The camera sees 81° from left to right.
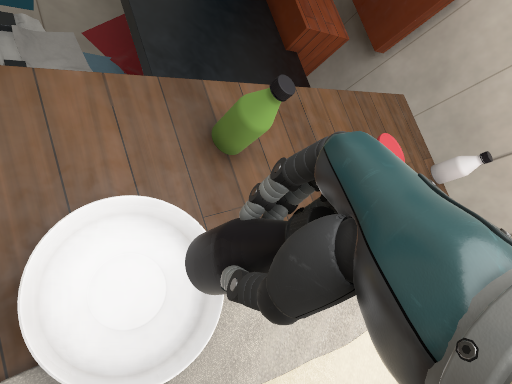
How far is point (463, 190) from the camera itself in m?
1.265

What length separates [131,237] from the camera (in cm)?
40.6

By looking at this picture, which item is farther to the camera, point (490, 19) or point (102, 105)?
point (490, 19)

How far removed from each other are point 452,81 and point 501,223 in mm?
606

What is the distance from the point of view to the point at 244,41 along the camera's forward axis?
104.6 centimetres

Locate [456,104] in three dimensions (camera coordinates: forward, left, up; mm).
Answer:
(1231, -829, 362)

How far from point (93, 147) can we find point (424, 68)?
1.384 metres

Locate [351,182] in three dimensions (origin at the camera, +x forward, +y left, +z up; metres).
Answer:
(0.106, -0.034, 0.003)

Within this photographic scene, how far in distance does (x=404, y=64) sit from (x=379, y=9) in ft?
0.868

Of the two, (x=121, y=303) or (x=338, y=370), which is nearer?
(x=121, y=303)

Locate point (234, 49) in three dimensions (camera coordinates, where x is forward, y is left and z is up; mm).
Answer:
(1002, 72, 480)

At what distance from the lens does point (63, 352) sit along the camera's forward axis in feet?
1.017

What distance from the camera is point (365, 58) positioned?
58.53 inches

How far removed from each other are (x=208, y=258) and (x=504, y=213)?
4.607 feet

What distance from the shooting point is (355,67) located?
1.535 metres

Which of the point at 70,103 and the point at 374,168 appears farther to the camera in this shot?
the point at 70,103

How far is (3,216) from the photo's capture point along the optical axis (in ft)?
1.133

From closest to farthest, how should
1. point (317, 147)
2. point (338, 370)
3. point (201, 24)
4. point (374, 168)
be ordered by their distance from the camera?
1. point (374, 168)
2. point (317, 147)
3. point (338, 370)
4. point (201, 24)

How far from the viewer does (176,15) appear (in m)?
0.900

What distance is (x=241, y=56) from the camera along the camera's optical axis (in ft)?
3.318

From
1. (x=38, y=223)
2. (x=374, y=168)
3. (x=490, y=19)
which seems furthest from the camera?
(x=490, y=19)

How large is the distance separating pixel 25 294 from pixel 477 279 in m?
0.363

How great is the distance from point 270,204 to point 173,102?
40.7 cm
